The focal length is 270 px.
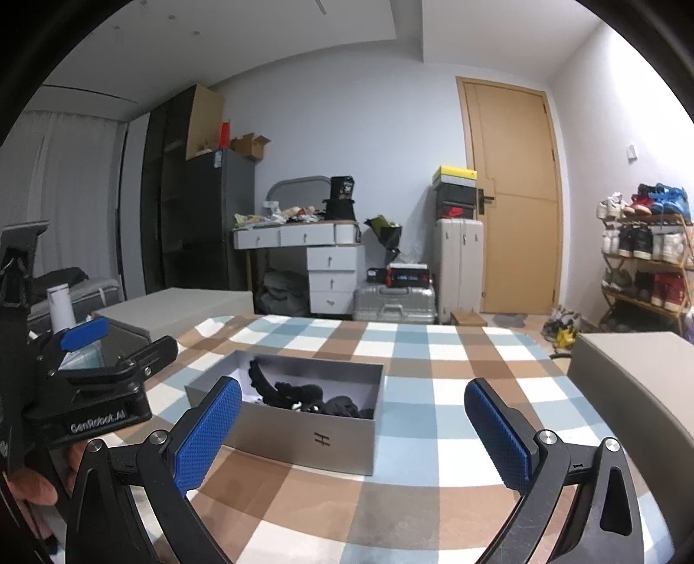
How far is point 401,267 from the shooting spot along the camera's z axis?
1465 millimetres

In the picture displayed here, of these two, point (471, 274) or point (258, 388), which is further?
point (471, 274)

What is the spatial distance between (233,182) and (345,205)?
3.248 ft

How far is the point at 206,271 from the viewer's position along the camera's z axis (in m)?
1.963

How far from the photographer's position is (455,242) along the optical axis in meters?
1.532

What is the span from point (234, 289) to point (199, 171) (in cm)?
107.0

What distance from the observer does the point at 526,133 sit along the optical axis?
5.341 feet

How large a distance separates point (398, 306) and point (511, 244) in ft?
4.089

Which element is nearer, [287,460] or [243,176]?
[287,460]

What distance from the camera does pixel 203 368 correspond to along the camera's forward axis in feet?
1.223

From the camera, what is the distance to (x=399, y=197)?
6.599 feet

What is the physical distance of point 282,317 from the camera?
639 mm

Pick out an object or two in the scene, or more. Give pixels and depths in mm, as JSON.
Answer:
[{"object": "open grey box", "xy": [304, 438], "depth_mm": 192}]

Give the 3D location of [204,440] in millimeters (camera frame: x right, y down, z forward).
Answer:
(-50, 46, 70)

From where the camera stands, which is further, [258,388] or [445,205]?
[445,205]

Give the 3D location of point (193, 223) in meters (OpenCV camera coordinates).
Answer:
(-1.356, -0.656, 1.895)

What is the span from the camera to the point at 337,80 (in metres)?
1.831

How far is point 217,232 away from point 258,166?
809mm
